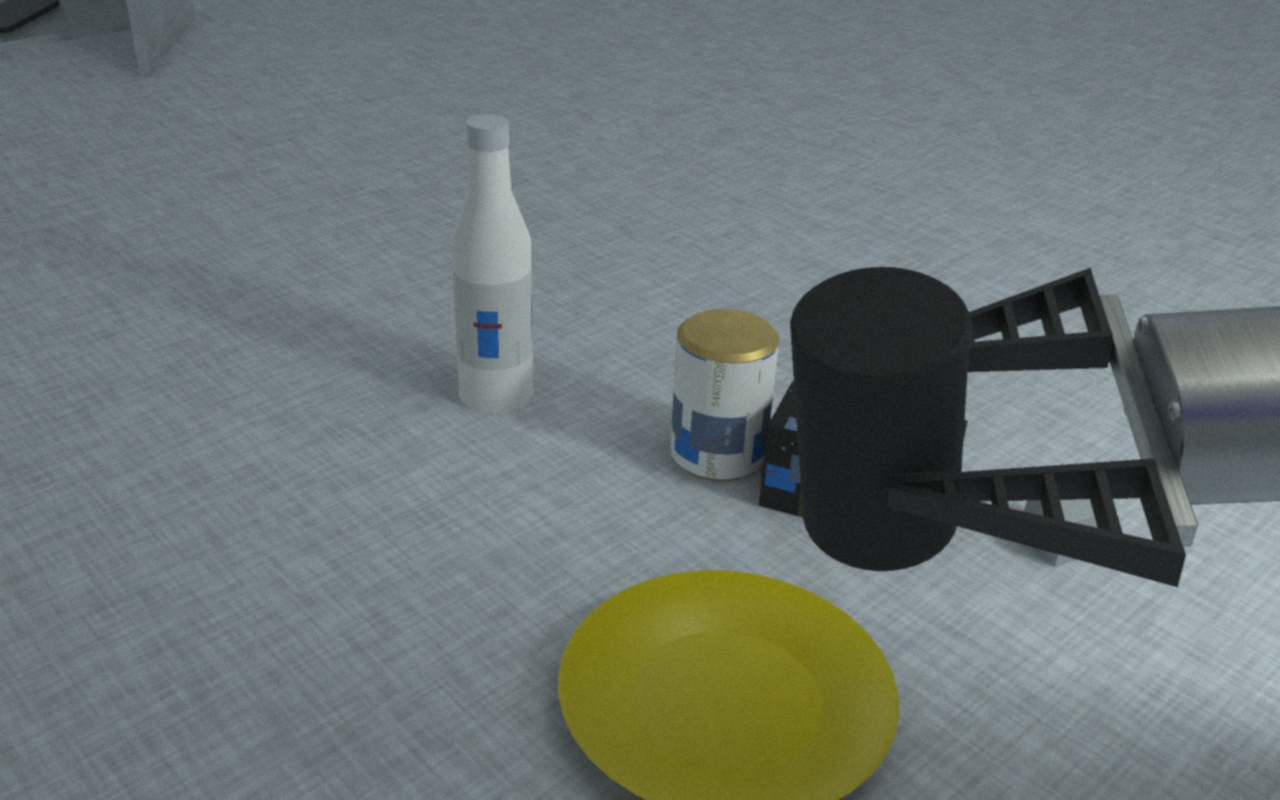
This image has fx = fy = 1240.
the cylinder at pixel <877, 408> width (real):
4 cm
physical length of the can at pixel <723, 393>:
13 cm
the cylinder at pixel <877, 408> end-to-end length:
9 cm
